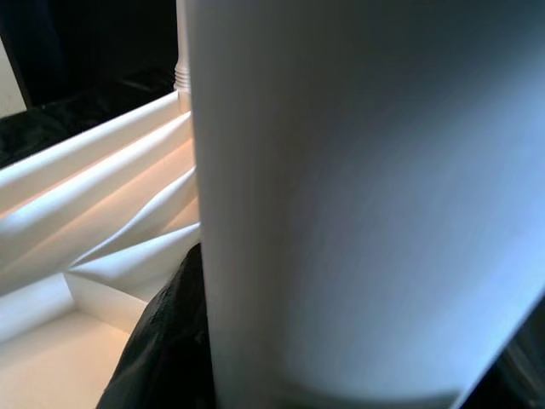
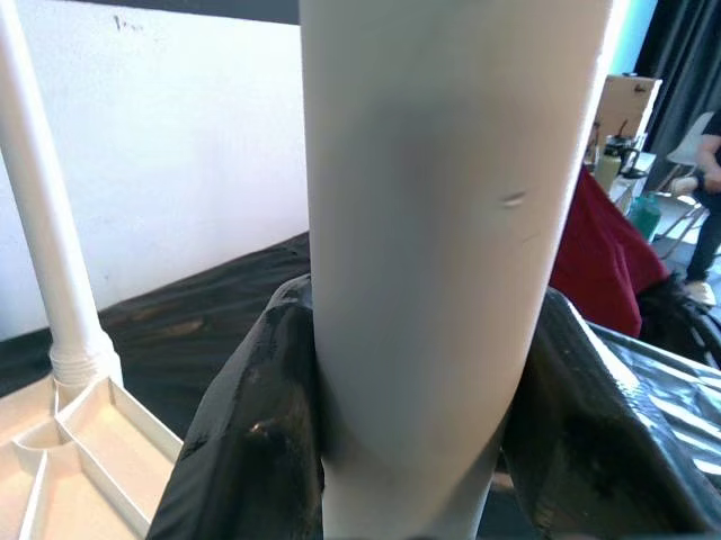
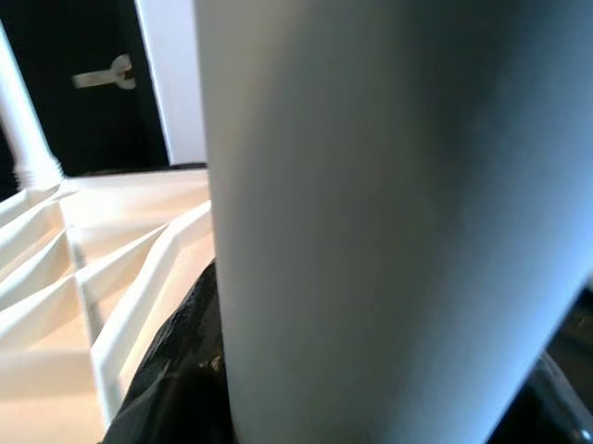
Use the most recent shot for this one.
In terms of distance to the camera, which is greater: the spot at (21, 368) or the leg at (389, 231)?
spot at (21, 368)

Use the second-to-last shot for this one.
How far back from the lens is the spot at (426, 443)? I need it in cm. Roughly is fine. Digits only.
7

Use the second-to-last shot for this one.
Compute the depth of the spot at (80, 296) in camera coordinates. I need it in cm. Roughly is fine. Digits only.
39

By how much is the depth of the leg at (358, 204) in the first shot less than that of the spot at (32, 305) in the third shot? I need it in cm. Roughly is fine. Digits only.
21

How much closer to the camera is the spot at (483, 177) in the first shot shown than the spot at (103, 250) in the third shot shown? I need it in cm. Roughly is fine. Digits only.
30

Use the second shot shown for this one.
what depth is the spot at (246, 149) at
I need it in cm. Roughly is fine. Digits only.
71

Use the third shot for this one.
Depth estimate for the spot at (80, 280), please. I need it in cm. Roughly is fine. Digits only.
29

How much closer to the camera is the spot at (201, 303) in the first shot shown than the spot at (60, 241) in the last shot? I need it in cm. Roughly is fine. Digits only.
29

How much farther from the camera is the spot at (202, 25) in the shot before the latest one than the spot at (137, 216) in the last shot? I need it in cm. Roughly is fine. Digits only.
19

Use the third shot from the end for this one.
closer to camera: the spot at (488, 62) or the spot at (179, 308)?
spot at (488, 62)

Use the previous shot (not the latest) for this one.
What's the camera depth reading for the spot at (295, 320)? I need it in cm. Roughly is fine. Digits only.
7

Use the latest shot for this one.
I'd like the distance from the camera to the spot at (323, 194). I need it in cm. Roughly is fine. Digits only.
5

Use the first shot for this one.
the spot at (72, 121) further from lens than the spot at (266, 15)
Yep.

